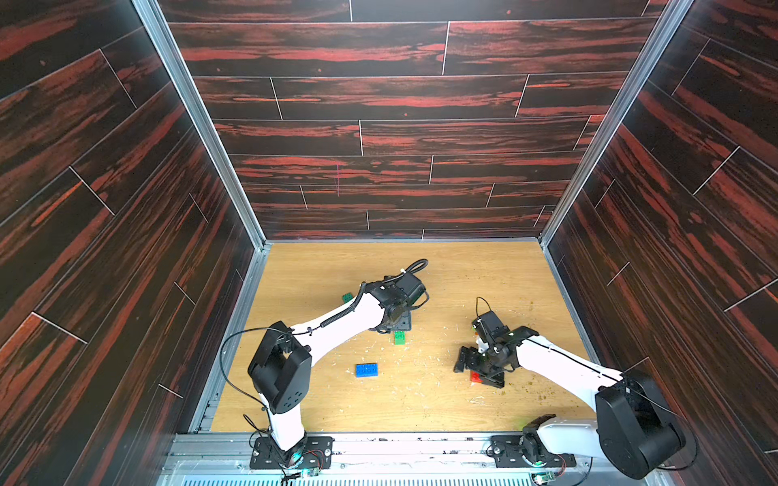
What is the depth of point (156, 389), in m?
0.713
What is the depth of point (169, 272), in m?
0.759
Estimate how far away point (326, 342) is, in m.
0.498
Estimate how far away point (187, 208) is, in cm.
82.4
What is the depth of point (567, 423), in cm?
59.0
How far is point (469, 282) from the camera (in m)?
1.096
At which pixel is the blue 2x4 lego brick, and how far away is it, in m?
(368, 370), 0.869 m
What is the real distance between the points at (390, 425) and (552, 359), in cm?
46.9
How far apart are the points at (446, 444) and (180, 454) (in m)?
0.684
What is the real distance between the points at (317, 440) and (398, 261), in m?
0.659
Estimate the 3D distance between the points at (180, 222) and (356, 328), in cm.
59.8
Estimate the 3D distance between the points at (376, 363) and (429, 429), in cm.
23.0
